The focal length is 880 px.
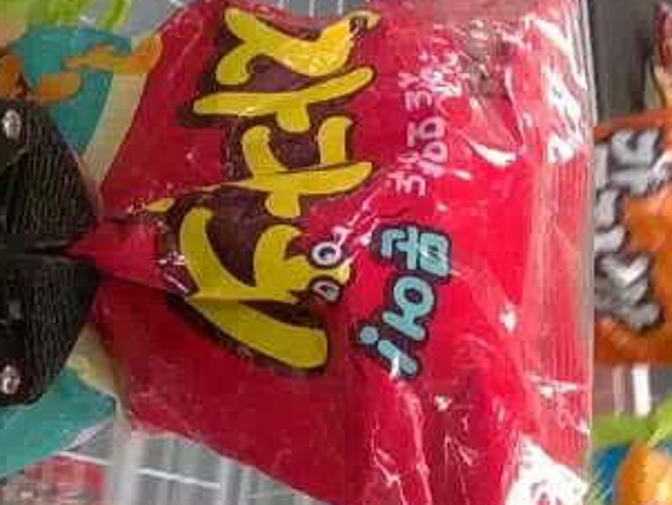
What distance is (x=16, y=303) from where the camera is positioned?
14.9cm

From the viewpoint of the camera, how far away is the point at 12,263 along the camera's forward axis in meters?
0.146

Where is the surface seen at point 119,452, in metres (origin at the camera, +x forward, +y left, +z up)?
(0.376, 0.091, -0.084)

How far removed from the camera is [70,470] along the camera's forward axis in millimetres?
715

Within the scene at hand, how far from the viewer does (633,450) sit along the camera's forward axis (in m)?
0.408

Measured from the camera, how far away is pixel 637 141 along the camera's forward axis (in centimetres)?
47.5

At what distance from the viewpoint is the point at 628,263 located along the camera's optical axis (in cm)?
45.2

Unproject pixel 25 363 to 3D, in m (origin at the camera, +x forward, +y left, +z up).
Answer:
(0.150, 0.052, -0.019)

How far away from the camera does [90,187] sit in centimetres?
16.5

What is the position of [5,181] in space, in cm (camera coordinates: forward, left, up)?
(14.9, 5.5, 1.2)

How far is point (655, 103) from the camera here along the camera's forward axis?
133.9 centimetres

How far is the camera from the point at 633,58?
140.3cm
